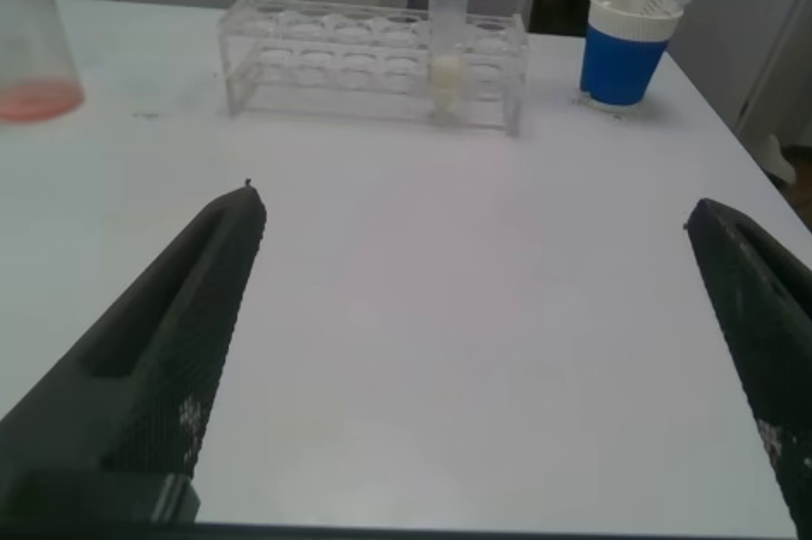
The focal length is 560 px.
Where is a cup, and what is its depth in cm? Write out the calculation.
Pixel: (627, 33)
Opposite edges: (586, 45), (661, 54)
Size in the image = sqrt((661 - 586)**2 + (54 - 45)**2) = 76 px
Physical size ~ 6.3 cm
Distance = focal length * physical size / size in the image = 560 * 6.3 / 76 = 46.4 cm
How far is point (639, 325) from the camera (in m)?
0.306
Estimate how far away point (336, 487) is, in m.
0.225
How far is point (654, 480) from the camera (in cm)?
23.7
